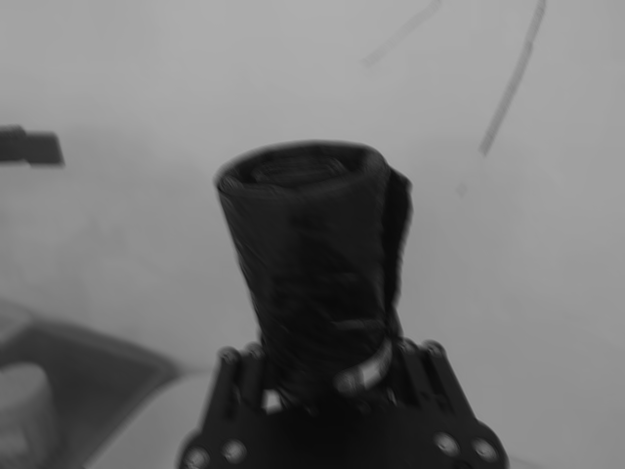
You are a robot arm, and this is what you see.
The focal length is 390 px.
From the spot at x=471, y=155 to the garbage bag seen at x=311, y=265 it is 16.6 cm.
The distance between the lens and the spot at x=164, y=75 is 27.0 cm.
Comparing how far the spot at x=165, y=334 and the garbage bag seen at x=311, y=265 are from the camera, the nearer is the garbage bag seen at x=311, y=265.
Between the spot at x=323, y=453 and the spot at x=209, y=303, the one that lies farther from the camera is the spot at x=209, y=303.
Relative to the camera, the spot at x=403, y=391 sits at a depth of 13.3 cm.
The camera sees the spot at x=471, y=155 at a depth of 22.4 cm.
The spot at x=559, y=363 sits 25.1 cm from the camera.
